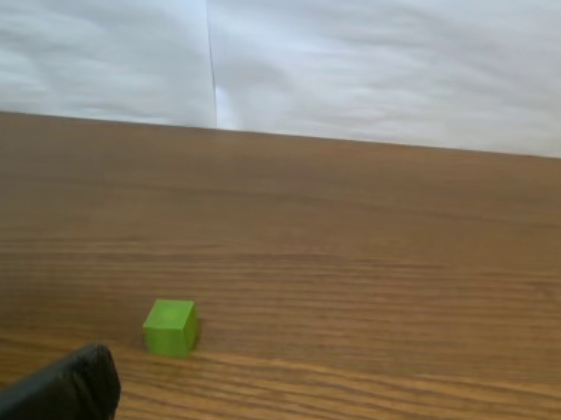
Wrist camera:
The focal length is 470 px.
- Does the green cube near <172, 326> lie left or right of the jaws?
A. right
B. left
- B
- remaining end effector advance to the green cube near <172, 326>?
A. 16.3 centimeters
B. 8.4 centimeters
C. 62.1 centimeters
D. 31.8 centimeters
- A
